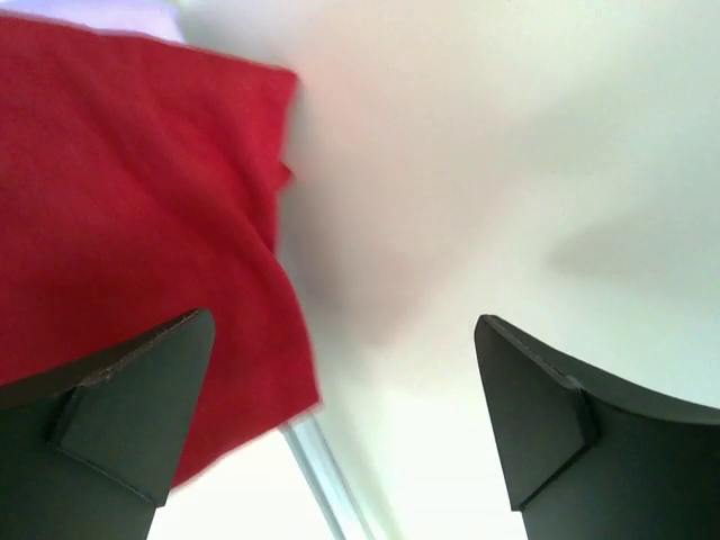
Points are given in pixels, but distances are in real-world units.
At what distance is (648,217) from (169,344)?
0.541 ft

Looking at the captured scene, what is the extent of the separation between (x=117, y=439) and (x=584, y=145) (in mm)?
171

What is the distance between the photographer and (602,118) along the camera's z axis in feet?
0.501

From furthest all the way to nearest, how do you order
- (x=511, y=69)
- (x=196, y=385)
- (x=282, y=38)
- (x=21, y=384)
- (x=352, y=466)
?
1. (x=352, y=466)
2. (x=282, y=38)
3. (x=511, y=69)
4. (x=196, y=385)
5. (x=21, y=384)

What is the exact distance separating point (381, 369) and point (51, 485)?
21.9cm

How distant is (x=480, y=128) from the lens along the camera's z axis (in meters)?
0.179

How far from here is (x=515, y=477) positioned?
11.4cm

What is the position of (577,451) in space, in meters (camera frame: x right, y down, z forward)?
(0.041, 0.033, 0.082)

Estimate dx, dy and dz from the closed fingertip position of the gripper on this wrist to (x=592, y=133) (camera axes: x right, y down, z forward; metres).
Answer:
(0.090, -0.068, 0.007)

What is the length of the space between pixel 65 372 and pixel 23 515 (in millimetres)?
29

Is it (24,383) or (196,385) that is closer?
(24,383)

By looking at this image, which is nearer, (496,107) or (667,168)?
(667,168)

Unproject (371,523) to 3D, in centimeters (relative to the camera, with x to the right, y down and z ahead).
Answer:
(1.0, 20.6, 36.4)

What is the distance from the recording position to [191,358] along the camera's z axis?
136 millimetres

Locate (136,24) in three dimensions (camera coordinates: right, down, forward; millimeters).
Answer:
(-124, -140, 242)

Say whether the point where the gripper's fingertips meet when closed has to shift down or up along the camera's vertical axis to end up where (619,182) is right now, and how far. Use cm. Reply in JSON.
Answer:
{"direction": "up", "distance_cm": 5.1}

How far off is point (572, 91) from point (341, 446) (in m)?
0.286

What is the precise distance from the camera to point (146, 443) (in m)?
0.108

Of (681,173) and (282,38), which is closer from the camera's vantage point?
(681,173)

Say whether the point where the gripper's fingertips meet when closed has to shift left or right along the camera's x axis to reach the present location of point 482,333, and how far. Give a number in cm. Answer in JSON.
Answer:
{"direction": "right", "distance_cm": 4.6}

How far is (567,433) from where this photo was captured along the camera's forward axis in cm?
8.6

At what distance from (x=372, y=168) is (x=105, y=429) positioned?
0.168 m

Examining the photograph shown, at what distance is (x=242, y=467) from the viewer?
0.301 m

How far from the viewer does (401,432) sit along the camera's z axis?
11.61 inches

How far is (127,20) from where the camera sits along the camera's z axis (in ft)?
0.784

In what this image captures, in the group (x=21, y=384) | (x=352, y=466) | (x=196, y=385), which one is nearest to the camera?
(x=21, y=384)

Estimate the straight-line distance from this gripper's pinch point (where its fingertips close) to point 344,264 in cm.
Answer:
11.8
